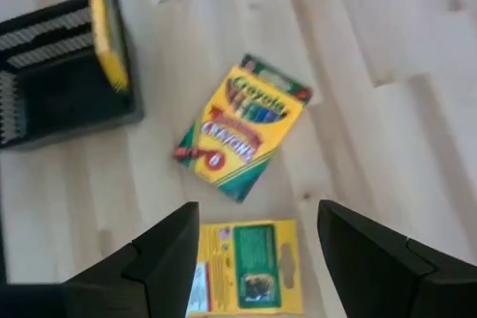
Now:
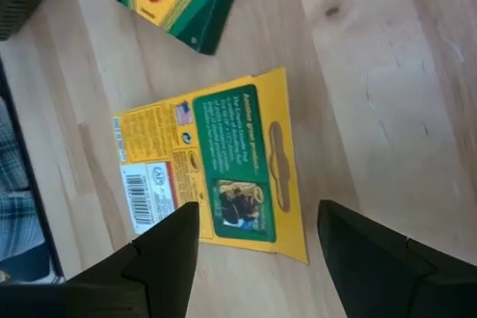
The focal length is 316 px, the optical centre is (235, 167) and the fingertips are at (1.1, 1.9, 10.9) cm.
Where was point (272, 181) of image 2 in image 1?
[280, 273]
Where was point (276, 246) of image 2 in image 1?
[282, 309]
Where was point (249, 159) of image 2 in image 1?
[266, 261]
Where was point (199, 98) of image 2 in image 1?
[237, 226]
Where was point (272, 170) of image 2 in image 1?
[281, 267]
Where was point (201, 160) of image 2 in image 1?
[234, 262]
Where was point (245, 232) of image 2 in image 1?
[260, 303]
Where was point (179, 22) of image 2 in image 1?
[227, 185]
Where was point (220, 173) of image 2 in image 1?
[246, 269]
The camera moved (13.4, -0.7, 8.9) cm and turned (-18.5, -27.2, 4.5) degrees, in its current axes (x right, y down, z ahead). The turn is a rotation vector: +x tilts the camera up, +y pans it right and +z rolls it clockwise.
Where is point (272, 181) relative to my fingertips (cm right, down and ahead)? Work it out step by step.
Same point in image 1: (280, 273)
Lens distortion: small
Corrected for the turn = (280, 273) rotated by (18.5, 27.2, -4.5) degrees = (457, 165)
Shift in x = 457 − 272 = 185 px
Pixels from centre = 457 − 235 = 222 px
Depth = (focal length × move right − pixels from centre × move ahead) ÷ shift = (316 × 13.4 − 222 × 8.9) ÷ 185 = (4234.4 − 1975.8) ÷ 185 = 2258.6 ÷ 185 = 12.2 cm
Right of the camera = (x − centre x) × depth ÷ focal length = (272 − 235) × 12.2 ÷ 316 = 1.4 cm
Down from the camera = (y − centre y) × depth ÷ focal length = (181 − 167) × 12.2 ÷ 316 = 0.5 cm
Offset = (right, down, depth) − fingertips = (1.4, 0.5, 12.2) − (1.1, 1.9, 10.9) = (0.3, -1.4, 1.3) cm
Would closing now pinch that exact spot? no
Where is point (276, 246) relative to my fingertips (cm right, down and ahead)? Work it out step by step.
Same point in image 1: (282, 309)
Lens distortion: small
Corrected for the turn = (282, 309) rotated by (18.5, 27.2, -4.5) degrees = (458, 203)
Shift in x = 458 − 276 = 182 px
Pixels from centre = 458 − 235 = 223 px
Depth = (focal length × move right − pixels from centre × move ahead) ÷ shift = (316 × 13.4 − 223 × 8.9) ÷ 182 = (4234.4 − 1984.7) ÷ 182 = 2249.7 ÷ 182 = 12.4 cm
Right of the camera = (x − centre x) × depth ÷ focal length = (276 − 235) × 12.4 ÷ 316 = 1.6 cm
Down from the camera = (y − centre y) × depth ÷ focal length = (246 − 167) × 12.4 ÷ 316 = 3.1 cm
Offset = (right, down, depth) − fingertips = (1.6, 3.1, 12.4) − (1.1, 1.9, 10.9) = (0.5, 1.2, 1.5) cm
Would closing now pinch that exact spot? maybe
